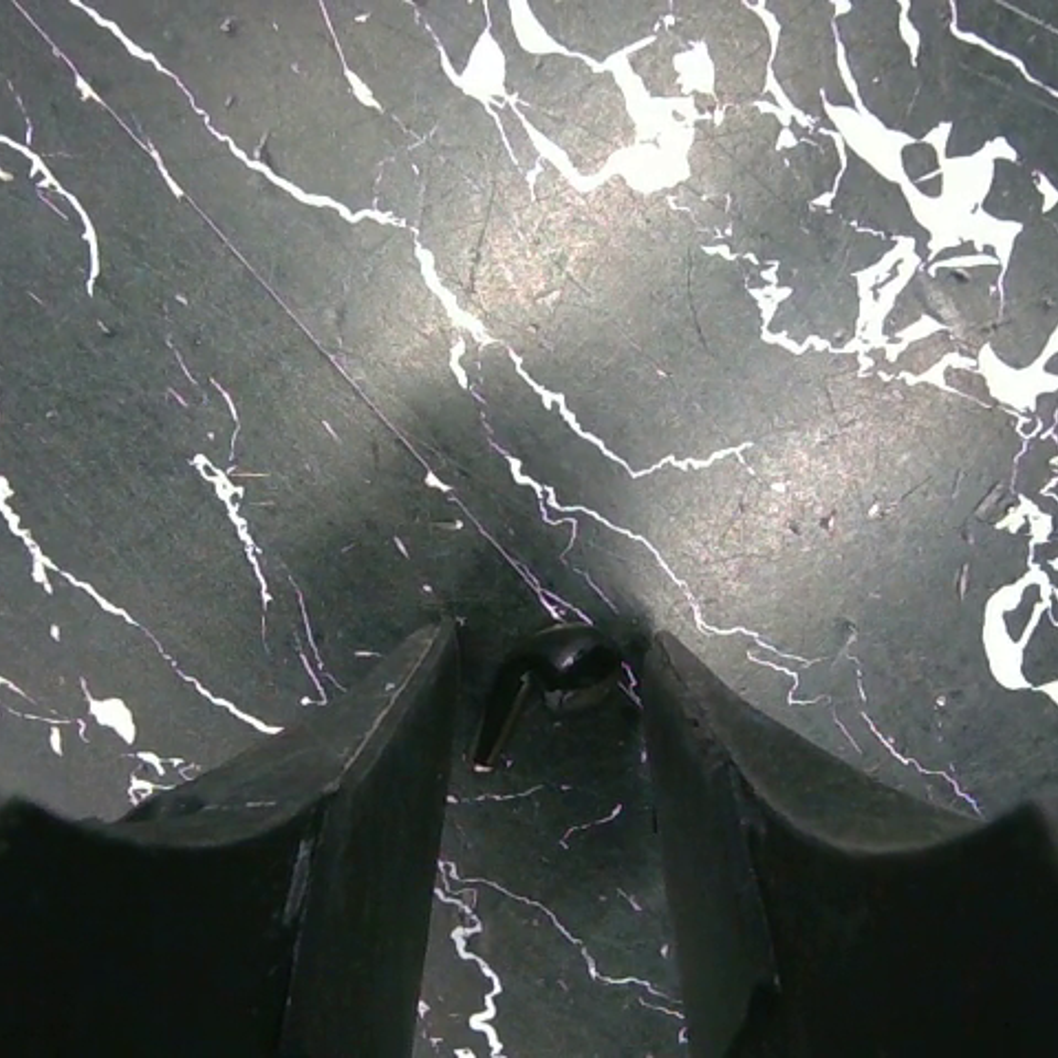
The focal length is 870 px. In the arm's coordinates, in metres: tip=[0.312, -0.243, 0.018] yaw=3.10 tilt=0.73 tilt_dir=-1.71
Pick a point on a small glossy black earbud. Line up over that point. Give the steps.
Small glossy black earbud: pixel (565, 666)
Going straight down, the gripper lands at: (546, 643)
Gap right in the image ≈ 0.003 m
Gap up in the image ≈ -0.005 m
Image right, in the arm's axes = (cos(yaw), sin(yaw)) = (cos(3.10), sin(3.10)) = (-0.999, 0.042)
Image up, in the arm's axes = (-sin(yaw), cos(yaw)) = (-0.042, -0.999)
Move = gap right * image right + gap up * image up = 0.003 * (-0.999, 0.042) + (-0.005) * (-0.042, -0.999) = (-0.003, 0.005) m
Goal = tip + move = (0.312, -0.243) + (-0.003, 0.005) = (0.309, -0.238) m
Length of the move = sqrt((-0.003)^2 + 0.005^2) = 0.006 m
Already lined up (within 0.02 m)? 0.006 < 0.02, so yes
